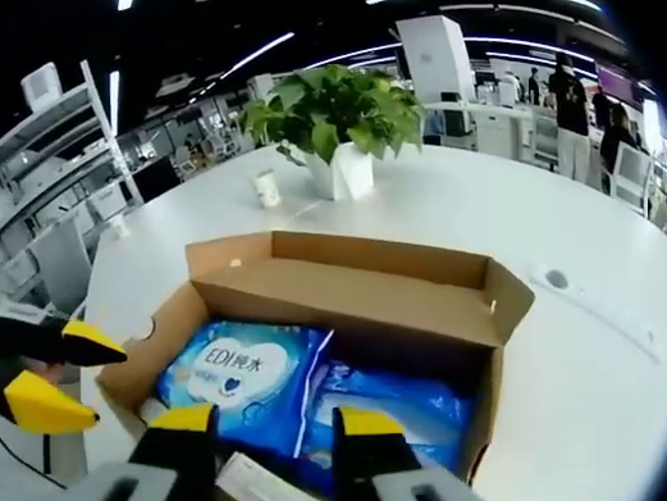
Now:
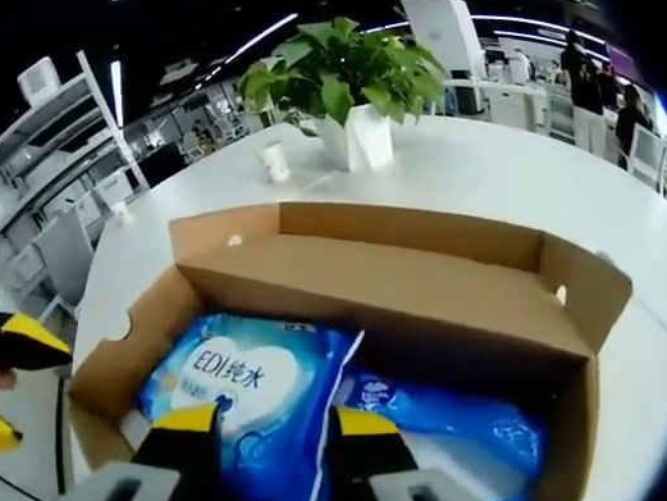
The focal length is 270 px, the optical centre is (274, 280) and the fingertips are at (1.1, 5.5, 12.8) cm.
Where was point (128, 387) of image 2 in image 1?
[147, 379]
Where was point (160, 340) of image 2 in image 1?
[175, 341]
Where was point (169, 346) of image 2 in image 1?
[182, 347]
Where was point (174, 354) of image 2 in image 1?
[186, 353]
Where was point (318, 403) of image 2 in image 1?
[301, 379]
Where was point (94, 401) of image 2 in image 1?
[118, 390]
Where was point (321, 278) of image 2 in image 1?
[305, 294]
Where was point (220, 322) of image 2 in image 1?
[225, 327]
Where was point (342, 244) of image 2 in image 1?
[322, 267]
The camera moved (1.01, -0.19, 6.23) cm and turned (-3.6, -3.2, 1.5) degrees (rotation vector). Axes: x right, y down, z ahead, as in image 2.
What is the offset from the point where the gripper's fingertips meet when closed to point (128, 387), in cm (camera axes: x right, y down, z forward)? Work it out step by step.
In image 1: (147, 379)
Lens distortion: too large to triangulate
Estimated depth ≈ 19.4 cm
Right of the camera ≈ -12.4 cm
Down from the camera ≈ 9.1 cm
From the fingertips = (right, down, depth) − fingertips = (-12.4, 9.1, 19.4) − (1.1, 5.5, 12.8) = (-13.5, 3.6, 6.6) cm
Between the fingers? no
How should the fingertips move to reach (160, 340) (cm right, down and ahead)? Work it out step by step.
In image 1: (175, 341)
Lens distortion: small
Without the rotation = (175, 341) rotated by (3.6, 3.2, -1.5) degrees = (194, 325)
Parallax in x = 194 − 160 = 34 px
Pixels from centre = 194 − 274 = -80 px
Depth = (focal length × move right − pixels from centre × move ahead) ÷ parallax = (270 × 1.01 − (-80) × 6.23) ÷ 34 = (272.7 − (-498.4)) ÷ 34 = 771.1 ÷ 34 = 22.7 cm
Right of the camera ≈ -10.3 cm
Down from the camera ≈ 5.4 cm
From the fingertips = (right, down, depth) − fingertips = (-10.3, 5.4, 22.7) − (1.1, 5.5, 12.8) = (-11.4, -0.1, 9.9) cm
Between the fingers? no
